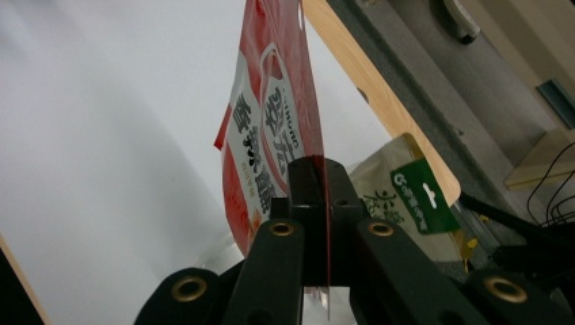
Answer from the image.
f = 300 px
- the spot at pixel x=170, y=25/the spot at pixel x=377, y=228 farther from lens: the spot at pixel x=170, y=25
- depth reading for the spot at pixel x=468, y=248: 260 mm
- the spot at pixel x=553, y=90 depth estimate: 1115 mm
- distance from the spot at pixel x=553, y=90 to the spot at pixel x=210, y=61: 1332 mm
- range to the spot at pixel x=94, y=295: 298 mm
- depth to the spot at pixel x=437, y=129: 1403 mm
